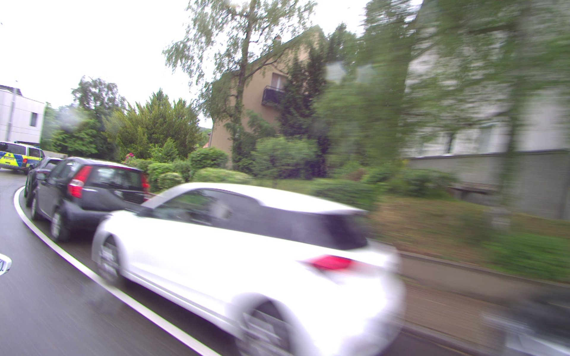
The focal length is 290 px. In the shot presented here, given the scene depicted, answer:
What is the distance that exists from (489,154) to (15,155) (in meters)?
26.0

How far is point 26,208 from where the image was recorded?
27.7ft

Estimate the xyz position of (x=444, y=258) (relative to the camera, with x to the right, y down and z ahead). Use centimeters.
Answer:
(276, 121, 510)

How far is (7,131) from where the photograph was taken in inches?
1322

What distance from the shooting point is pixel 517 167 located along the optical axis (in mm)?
5440

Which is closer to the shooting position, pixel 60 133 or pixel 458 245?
pixel 458 245

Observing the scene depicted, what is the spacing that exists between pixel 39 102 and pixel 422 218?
51273 millimetres

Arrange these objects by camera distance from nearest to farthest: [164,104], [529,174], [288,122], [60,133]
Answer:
[529,174] < [288,122] < [164,104] < [60,133]

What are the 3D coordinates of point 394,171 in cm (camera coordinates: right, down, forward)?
(277, -36, 751)

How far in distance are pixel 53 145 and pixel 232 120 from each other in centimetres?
3832

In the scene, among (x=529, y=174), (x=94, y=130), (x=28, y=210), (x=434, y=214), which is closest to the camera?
(x=434, y=214)

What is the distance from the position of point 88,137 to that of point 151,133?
30501 mm

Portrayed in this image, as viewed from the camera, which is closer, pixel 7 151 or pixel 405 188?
pixel 405 188

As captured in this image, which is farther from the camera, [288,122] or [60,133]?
[60,133]

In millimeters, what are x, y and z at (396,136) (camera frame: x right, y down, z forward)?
(2481, -1077, 6579)

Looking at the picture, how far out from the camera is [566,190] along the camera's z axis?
7.88 m

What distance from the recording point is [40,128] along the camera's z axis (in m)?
43.1

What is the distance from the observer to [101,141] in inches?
2023

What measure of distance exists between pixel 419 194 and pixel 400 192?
1.79ft

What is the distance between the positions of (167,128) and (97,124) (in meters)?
32.8

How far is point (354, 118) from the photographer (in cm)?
543

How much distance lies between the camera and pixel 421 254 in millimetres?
5309

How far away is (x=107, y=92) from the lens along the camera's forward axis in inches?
2141
